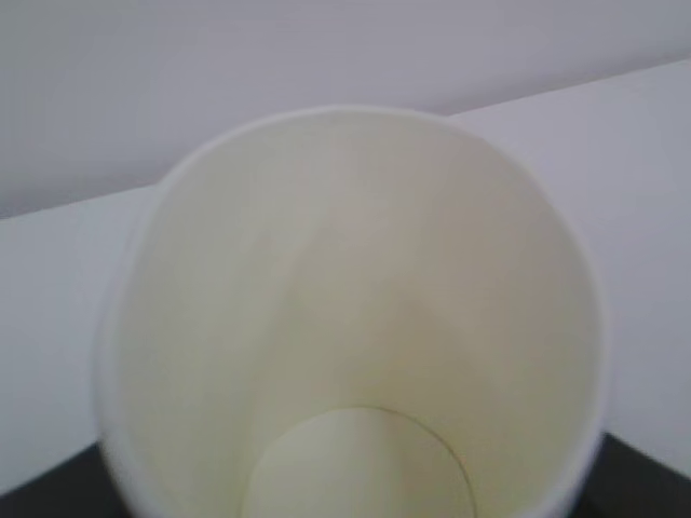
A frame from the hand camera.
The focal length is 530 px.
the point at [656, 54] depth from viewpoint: 43.8 cm
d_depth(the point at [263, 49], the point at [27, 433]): 12.8 cm
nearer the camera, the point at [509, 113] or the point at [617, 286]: The point at [617, 286]
